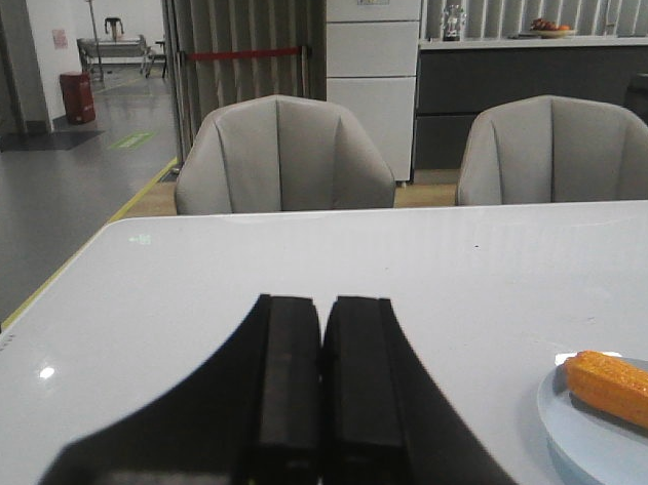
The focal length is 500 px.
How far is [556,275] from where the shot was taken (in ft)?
2.290

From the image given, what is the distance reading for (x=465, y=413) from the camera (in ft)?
1.509

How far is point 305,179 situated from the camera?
3.960 ft

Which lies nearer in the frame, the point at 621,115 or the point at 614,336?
the point at 614,336

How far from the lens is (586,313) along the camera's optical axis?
607 mm

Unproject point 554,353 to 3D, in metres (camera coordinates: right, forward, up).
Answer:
(0.241, 0.537, -0.116)

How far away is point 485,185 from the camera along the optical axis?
3.516 feet

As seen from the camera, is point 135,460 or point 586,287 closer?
point 135,460

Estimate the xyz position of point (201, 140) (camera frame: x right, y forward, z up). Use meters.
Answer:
(-0.277, 1.136, 0.231)

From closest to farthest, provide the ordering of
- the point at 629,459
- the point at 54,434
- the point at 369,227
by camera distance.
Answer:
the point at 629,459 → the point at 54,434 → the point at 369,227

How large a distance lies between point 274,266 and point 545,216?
498mm

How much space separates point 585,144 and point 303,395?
1.199 m

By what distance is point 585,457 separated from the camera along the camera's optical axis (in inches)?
16.07

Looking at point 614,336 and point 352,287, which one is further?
point 352,287

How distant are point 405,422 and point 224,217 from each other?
2.893ft

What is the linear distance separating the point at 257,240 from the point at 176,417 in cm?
76.5

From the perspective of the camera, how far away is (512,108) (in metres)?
1.126

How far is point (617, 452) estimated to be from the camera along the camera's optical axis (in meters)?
0.411

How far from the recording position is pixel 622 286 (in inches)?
26.13

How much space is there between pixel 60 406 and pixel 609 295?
0.633 metres

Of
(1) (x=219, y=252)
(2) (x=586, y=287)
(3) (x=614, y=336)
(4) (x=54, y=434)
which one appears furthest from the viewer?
(1) (x=219, y=252)

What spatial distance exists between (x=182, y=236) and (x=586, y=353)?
62.8 cm

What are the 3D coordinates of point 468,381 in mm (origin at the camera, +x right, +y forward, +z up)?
(141, 498, -135)
